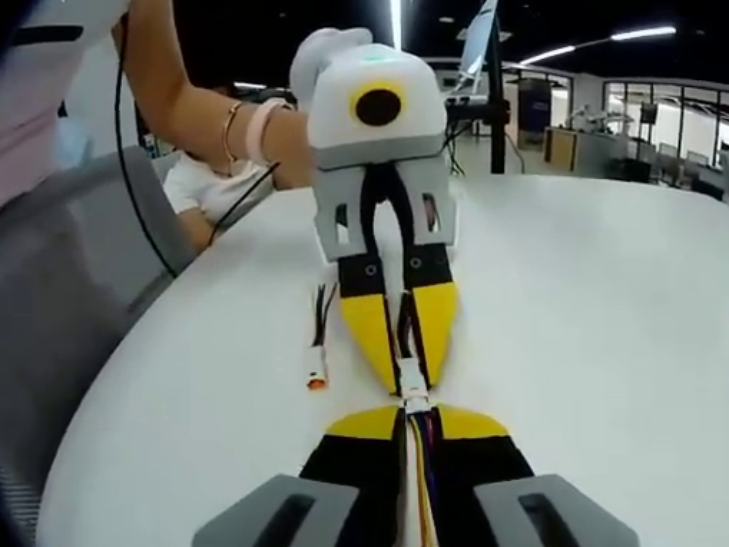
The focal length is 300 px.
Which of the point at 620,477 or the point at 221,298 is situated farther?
the point at 221,298

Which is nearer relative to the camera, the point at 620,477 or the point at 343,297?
the point at 620,477

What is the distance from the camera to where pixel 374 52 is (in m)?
0.127

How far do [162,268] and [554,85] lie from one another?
647.1 centimetres

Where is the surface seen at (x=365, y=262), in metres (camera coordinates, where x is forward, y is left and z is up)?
(0.152, -0.001, 0.005)

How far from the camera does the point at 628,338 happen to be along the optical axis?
0.430 ft

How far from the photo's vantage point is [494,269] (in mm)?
224

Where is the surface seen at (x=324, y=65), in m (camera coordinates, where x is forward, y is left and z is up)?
(0.134, 0.026, 0.111)

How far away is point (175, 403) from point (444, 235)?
18.1cm

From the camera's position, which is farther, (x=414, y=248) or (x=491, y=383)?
(x=414, y=248)

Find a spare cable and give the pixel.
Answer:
(320, 354)

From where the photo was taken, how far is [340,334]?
7.15 inches

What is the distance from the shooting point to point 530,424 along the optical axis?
106 millimetres

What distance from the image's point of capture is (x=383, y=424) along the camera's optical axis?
3.80 inches

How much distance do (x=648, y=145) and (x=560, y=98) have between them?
2166 mm

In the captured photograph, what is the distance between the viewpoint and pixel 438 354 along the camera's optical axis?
0.434ft

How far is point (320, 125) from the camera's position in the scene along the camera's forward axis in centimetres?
14.1

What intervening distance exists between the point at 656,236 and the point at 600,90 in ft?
21.852
